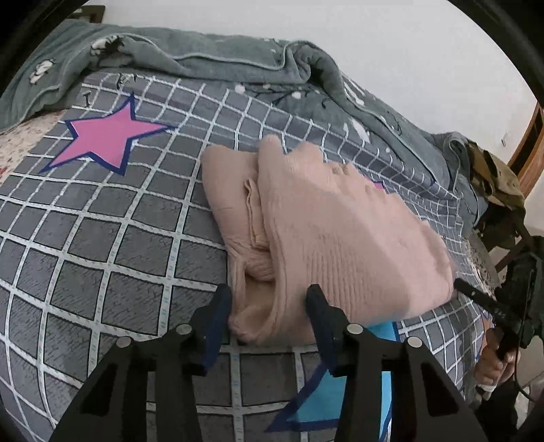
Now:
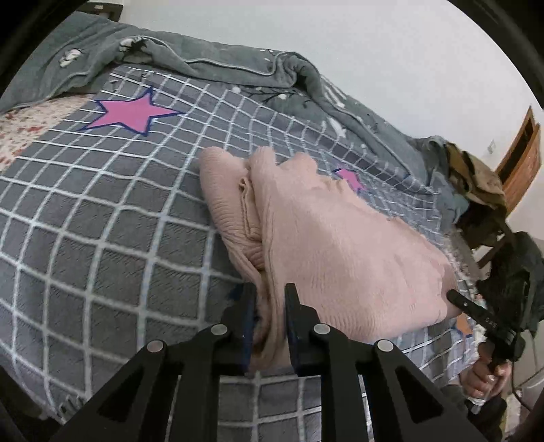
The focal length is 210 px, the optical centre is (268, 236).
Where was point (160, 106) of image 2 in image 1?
[144, 120]
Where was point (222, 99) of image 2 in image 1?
[223, 102]
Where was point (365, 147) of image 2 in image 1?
[389, 151]
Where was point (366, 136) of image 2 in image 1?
[391, 139]
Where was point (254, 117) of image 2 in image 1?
[264, 124]
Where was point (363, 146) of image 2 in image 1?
[388, 151]
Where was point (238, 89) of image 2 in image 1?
[242, 88]
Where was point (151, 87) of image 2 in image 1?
[132, 95]
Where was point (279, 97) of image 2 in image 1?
[293, 96]
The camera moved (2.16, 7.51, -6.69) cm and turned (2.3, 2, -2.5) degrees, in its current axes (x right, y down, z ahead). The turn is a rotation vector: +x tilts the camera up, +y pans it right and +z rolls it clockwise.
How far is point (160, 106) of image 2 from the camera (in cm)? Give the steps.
Match in image 1: (144, 120)
Lens distortion: too large to triangulate
Depth by eye ≈ 28.9 cm
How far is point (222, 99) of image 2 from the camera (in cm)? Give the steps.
Match in image 1: (223, 102)
Lens distortion: too large to triangulate
Depth by eye ≈ 35.9 cm
